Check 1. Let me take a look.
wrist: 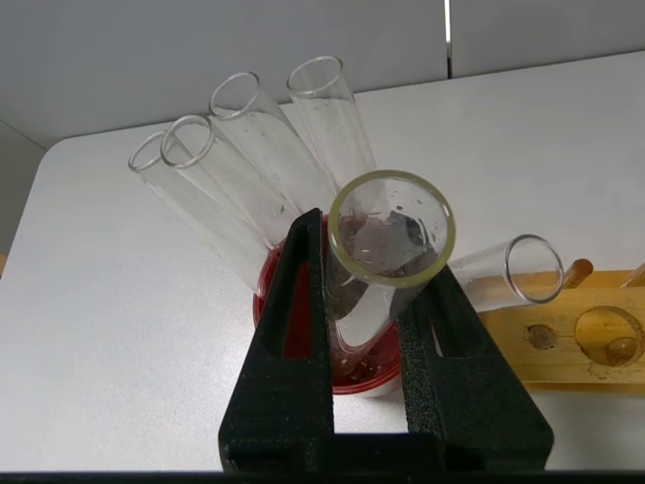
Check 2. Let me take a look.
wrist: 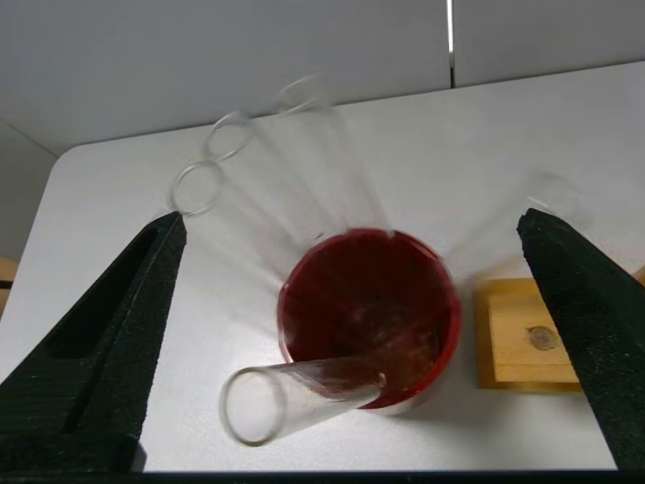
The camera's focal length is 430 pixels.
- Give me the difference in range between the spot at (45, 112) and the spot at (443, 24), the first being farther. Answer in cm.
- ~11.2 centimeters.
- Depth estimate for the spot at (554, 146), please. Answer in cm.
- ~29.2 centimeters.
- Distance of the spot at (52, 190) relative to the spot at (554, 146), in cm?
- ~44.9 centimeters.
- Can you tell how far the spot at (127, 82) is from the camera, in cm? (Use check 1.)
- ~35.1 centimeters.
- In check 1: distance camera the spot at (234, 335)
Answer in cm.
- ~29.8 centimeters.
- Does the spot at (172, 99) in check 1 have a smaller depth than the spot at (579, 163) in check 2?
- Nope.
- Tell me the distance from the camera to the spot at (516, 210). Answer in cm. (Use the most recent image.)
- ~28.4 centimeters.
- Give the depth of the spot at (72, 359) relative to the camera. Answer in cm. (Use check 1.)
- ~33.0 centimeters.
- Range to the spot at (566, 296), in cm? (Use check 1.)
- ~16.6 centimeters.
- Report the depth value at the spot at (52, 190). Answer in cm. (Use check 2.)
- ~42.9 centimeters.
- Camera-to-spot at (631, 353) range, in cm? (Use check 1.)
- ~16.0 centimeters.
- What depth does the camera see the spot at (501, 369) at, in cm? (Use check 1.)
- ~7.8 centimeters.
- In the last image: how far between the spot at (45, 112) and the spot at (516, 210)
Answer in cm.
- ~41.1 centimeters.
